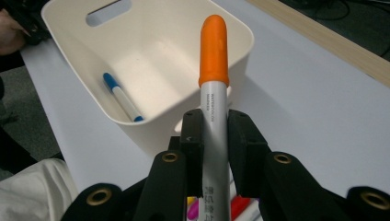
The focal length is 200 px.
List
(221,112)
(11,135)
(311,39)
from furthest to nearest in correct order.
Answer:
(11,135) → (311,39) → (221,112)

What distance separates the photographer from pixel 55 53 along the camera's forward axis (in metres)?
0.438

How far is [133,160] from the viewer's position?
30.6cm

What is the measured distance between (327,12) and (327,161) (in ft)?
5.652

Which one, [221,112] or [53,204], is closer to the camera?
[221,112]

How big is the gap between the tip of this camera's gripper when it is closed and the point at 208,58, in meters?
0.037

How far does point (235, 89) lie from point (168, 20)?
0.694ft

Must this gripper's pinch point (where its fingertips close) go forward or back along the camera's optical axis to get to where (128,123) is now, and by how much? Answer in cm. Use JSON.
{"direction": "forward", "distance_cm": 5.8}

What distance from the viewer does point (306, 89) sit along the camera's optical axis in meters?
0.353

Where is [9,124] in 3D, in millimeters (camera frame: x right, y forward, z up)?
(-1083, 1161, -83)

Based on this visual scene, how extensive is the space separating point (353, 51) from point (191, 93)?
0.401 metres

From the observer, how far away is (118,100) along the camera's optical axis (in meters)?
0.340

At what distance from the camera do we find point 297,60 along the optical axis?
0.388 m

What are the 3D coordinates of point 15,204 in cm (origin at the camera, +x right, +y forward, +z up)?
(-29.0, 32.2, -15.2)

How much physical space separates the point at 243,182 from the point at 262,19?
467 mm

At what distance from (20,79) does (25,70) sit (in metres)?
0.075

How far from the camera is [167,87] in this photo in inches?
14.50

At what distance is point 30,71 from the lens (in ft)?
1.365

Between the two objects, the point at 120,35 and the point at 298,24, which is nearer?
the point at 120,35

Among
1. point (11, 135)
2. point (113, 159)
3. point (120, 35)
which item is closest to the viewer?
point (113, 159)

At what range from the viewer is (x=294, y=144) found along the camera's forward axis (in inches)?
12.00

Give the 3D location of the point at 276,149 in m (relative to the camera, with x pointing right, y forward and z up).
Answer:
(0.123, 0.302, -0.059)

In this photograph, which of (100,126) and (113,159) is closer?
(113,159)

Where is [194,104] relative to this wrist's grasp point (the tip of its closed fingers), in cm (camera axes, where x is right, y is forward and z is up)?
(-0.9, 9.1, 1.3)

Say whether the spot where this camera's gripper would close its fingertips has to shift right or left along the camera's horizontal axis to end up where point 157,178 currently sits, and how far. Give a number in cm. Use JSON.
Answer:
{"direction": "left", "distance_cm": 2.0}

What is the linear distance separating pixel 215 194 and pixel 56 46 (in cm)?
52.2

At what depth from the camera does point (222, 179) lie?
0.087 meters
